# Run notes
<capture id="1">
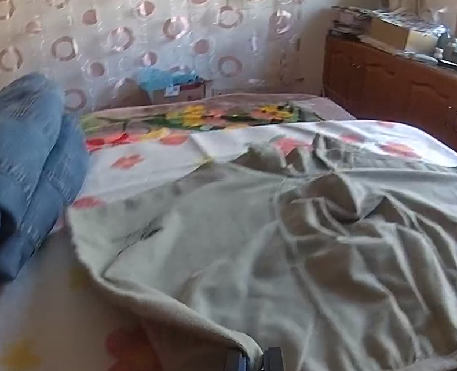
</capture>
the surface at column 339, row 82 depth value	2.2 m.
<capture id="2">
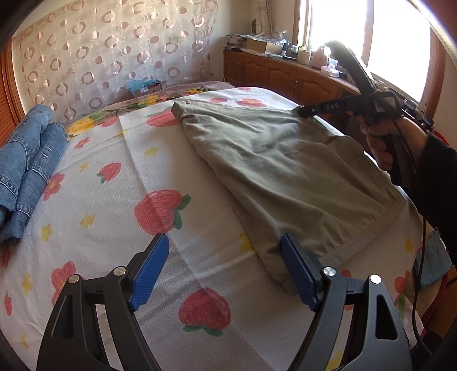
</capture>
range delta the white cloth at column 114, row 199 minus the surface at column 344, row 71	-0.8 m.
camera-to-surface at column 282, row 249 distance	0.1 m.
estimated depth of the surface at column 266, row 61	1.3 m.
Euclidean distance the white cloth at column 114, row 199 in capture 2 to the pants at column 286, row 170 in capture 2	0.2 m.
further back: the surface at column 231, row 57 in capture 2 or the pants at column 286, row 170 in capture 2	The surface at column 231, row 57 in capture 2.
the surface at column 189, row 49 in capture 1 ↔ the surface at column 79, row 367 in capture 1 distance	2.1 m.
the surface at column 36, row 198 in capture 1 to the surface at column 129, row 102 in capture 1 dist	1.9 m.
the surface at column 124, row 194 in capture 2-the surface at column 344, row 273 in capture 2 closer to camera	The surface at column 344, row 273 in capture 2.
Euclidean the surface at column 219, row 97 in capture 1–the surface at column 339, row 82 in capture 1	1.0 m.
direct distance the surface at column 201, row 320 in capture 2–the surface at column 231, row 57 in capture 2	2.2 m.
